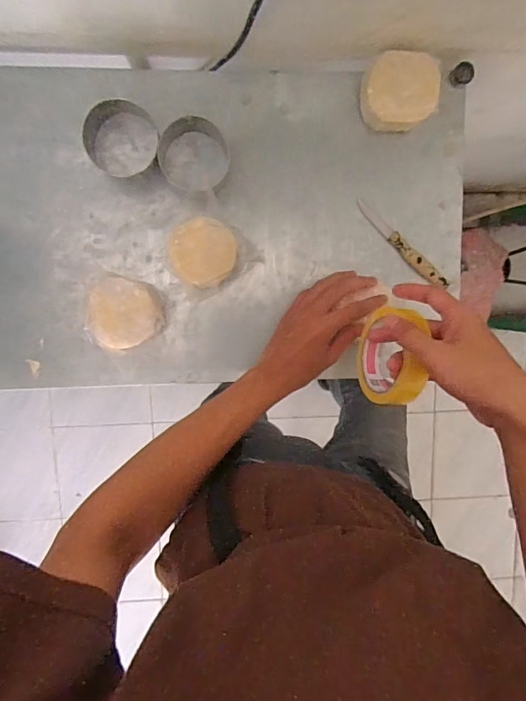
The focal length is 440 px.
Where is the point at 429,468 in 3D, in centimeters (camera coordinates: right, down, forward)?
(55.8, 39.5, 146.7)

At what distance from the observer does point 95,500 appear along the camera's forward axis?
351 millimetres

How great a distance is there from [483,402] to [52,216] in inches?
20.87

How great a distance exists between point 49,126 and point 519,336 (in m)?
1.361

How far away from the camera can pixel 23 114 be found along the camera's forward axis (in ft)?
1.743

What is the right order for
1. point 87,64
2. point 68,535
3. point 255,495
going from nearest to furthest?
point 68,535 → point 255,495 → point 87,64

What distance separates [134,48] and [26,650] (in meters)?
0.596

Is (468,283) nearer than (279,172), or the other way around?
(279,172)

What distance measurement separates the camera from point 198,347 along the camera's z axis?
57.5 cm

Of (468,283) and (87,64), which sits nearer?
(87,64)

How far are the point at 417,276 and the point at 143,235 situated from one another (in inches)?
13.98

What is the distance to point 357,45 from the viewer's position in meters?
0.523

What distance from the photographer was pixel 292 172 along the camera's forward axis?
1.850 ft

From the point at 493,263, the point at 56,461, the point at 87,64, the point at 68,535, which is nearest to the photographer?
the point at 68,535

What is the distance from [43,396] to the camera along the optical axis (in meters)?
1.359

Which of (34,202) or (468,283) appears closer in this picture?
(34,202)

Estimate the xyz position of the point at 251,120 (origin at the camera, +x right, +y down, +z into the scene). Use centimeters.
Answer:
(-1.4, -28.8, 54.8)

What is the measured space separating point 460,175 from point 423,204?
57mm

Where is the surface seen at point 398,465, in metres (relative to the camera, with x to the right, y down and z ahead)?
(0.213, 0.181, 0.687)

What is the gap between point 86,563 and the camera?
31.8cm

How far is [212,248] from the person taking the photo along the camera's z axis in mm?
515

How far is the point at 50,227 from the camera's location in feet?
1.821

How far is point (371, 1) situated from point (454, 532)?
57.04 inches
